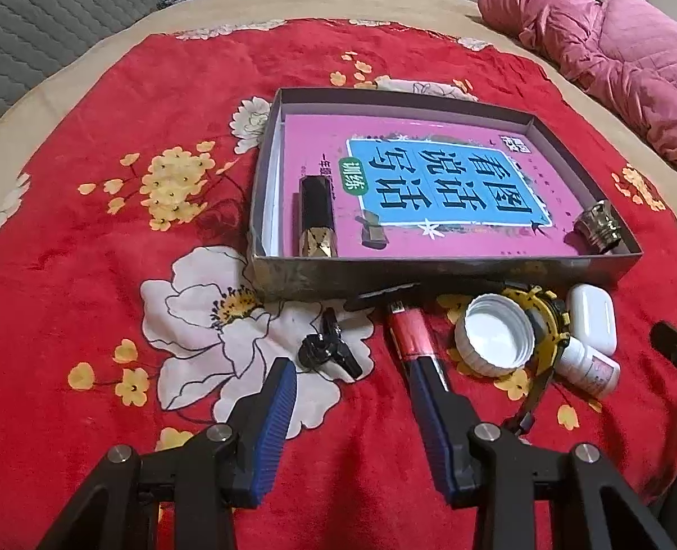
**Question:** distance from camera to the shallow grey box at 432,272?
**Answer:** about 190 mm

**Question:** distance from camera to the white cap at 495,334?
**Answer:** about 196 mm

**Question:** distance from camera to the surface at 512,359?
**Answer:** about 186 mm

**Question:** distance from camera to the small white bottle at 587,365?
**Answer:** about 165 mm

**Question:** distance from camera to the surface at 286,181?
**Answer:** about 258 mm

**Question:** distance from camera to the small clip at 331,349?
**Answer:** about 182 mm

